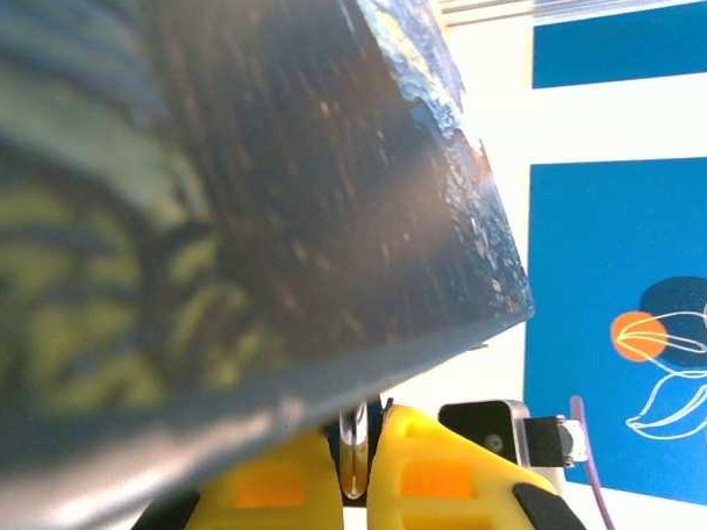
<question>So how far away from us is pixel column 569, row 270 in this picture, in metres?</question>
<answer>0.607 metres</answer>
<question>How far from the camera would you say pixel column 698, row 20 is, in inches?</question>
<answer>23.5 inches</answer>
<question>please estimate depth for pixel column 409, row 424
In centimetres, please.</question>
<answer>8.2 centimetres</answer>
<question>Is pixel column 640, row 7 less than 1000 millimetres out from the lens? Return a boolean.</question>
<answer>True</answer>
